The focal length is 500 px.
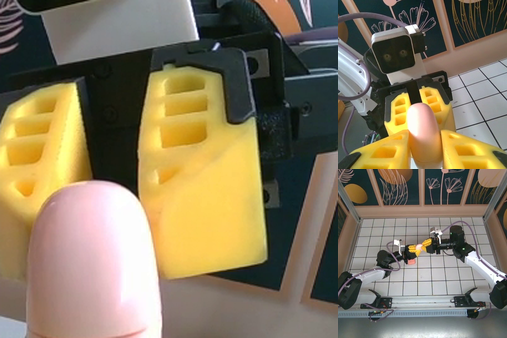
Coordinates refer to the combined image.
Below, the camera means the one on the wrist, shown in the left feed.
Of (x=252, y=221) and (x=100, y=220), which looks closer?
(x=100, y=220)

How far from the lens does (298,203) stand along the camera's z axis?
2.408ft

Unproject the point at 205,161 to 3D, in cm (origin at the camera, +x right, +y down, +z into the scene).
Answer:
(0.7, -0.1, 10.2)

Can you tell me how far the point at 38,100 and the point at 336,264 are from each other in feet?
2.24

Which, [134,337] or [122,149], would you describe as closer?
[134,337]

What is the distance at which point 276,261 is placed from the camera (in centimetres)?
74.4

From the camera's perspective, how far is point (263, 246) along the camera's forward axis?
11.3cm

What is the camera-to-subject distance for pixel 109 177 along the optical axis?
0.17 m

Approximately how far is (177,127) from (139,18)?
6.6 cm

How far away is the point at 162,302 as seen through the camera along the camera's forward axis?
75.0 centimetres

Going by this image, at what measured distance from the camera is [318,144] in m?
0.27

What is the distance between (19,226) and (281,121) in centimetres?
10.3

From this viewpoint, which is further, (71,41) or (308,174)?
(308,174)

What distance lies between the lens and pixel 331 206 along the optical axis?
735 millimetres

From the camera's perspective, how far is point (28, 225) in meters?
0.10

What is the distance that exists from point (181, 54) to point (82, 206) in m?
0.09

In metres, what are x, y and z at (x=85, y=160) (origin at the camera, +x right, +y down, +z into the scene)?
(-0.024, -0.002, 0.139)
